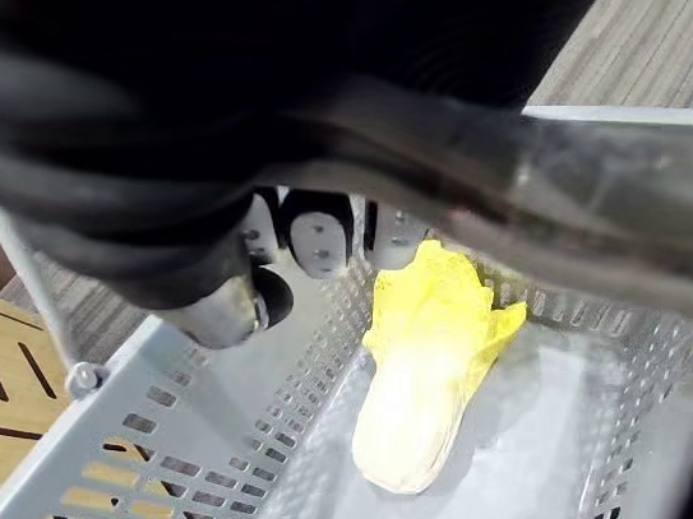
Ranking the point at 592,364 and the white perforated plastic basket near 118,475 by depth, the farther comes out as the point at 592,364.
